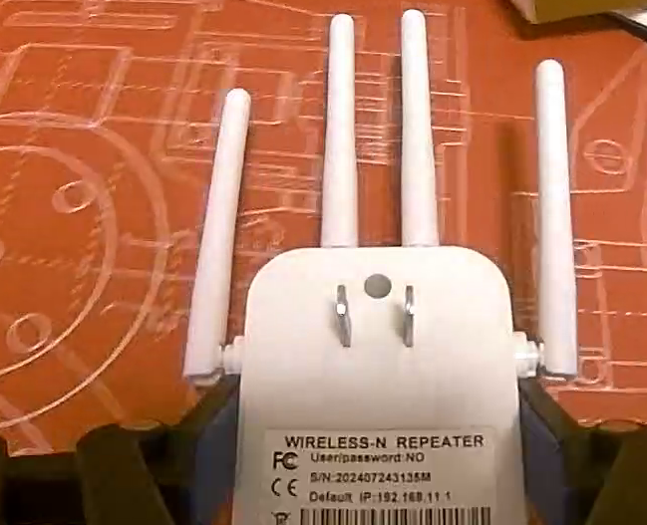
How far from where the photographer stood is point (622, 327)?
0.651 ft

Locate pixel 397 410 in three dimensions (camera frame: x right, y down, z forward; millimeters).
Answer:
(13, 28, 137)

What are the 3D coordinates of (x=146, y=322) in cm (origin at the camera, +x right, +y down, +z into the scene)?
(-4.9, 1.7, 20.1)

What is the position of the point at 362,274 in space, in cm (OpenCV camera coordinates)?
(0.8, 0.2, 15.3)

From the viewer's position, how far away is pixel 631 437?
96mm

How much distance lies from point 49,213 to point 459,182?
12.7 centimetres

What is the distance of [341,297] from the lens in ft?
0.486

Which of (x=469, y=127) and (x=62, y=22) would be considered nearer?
(x=469, y=127)

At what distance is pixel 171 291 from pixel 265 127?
6.5 cm

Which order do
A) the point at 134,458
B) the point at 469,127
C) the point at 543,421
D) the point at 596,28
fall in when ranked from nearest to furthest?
the point at 134,458 → the point at 543,421 → the point at 469,127 → the point at 596,28

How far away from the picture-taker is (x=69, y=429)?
0.184m

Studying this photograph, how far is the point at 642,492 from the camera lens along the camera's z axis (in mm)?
80

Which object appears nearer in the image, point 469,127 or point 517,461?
point 517,461

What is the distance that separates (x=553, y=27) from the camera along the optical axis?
26.5 cm

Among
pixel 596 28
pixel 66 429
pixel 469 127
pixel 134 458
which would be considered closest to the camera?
pixel 134 458

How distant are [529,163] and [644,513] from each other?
16.8 cm

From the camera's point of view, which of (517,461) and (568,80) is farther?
(568,80)

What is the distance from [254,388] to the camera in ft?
0.467

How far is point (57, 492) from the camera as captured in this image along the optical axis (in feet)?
0.308

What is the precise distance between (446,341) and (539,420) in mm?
27

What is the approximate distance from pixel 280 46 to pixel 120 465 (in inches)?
7.73

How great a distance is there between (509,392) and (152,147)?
14.6 cm

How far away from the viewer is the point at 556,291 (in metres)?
0.155
